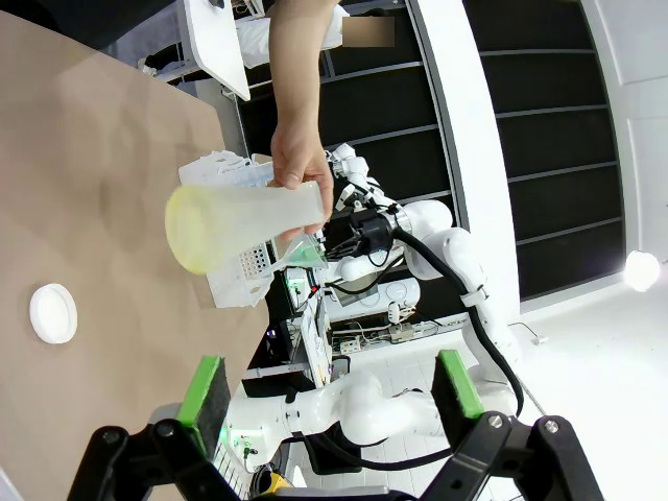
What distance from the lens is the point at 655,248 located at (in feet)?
13.549

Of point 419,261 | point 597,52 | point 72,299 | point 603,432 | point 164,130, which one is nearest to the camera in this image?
point 72,299

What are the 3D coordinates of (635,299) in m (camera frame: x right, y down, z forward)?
(4.537, 0.627, 4.340)

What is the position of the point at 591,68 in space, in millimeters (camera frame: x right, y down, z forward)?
(3667, -2676, 3963)

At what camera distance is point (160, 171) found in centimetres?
55.1

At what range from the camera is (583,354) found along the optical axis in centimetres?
379.5

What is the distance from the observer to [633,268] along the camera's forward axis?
242.2cm

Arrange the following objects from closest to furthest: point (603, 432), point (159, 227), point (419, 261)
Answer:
point (159, 227)
point (419, 261)
point (603, 432)

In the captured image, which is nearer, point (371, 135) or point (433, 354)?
point (371, 135)

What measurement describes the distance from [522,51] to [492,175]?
173.6 cm

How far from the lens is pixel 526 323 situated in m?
4.678

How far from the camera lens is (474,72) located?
3.802 m

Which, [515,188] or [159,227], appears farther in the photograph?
[515,188]

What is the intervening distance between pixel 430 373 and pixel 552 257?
2.425m

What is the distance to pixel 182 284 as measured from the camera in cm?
56.3

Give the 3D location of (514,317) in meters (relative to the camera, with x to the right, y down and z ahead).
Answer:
(2.510, 0.838, 4.770)

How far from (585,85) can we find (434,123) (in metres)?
2.462

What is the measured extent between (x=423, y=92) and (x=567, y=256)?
122.22 inches

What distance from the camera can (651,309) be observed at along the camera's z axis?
398.0 centimetres

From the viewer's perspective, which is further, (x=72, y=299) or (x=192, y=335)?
(x=192, y=335)

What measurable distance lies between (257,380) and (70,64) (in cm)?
234.8

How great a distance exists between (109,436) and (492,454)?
0.115m

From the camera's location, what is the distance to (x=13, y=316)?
22.3 cm
